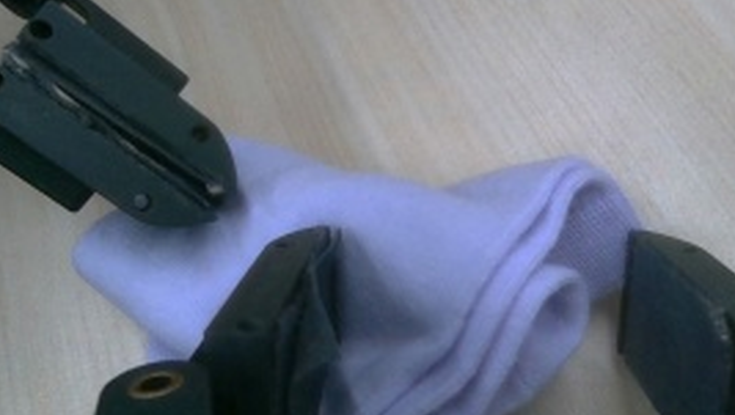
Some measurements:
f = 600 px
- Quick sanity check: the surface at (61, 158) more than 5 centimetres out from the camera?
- Yes.
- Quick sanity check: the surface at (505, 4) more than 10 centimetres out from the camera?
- Yes.
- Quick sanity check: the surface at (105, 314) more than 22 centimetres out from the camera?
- No.
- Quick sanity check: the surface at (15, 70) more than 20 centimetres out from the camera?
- No.
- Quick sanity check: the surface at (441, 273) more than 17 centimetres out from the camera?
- No.
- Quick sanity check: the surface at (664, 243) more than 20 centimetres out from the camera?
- No.
